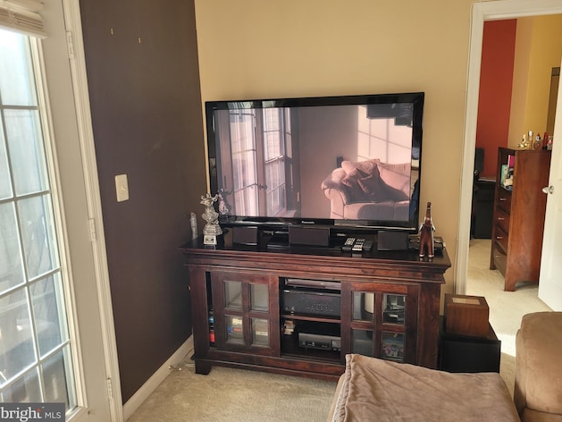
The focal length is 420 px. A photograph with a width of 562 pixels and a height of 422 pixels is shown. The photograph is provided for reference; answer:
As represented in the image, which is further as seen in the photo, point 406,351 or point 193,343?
point 193,343

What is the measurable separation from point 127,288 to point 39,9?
4.22ft

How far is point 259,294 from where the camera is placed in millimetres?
2424

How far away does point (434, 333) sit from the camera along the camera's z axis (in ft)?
7.05

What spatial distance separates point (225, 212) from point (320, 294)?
2.55 ft

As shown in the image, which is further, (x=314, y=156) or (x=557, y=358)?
(x=314, y=156)

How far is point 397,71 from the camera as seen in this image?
249cm

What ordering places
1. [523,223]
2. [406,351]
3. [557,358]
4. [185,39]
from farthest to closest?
1. [523,223]
2. [185,39]
3. [406,351]
4. [557,358]

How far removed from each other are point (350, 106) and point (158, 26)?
1154mm

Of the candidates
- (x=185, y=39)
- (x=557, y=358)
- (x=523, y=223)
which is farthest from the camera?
(x=523, y=223)

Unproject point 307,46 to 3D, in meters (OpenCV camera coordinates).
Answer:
(0.16, -1.01, 2.60)

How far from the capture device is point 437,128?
2.50m

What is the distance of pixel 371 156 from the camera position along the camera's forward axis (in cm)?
235

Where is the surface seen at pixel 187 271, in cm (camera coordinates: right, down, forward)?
(-61, 39, 274)

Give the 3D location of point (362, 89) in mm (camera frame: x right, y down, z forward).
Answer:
(491, -731, 2554)

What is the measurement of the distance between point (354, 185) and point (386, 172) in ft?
0.63

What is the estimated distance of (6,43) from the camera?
1485 mm

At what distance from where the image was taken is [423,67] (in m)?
2.45

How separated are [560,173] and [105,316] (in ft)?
10.3

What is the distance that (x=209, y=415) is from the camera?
219cm

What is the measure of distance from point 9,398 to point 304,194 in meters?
1.67

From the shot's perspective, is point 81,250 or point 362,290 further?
point 362,290

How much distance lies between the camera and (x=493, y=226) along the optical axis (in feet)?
13.4
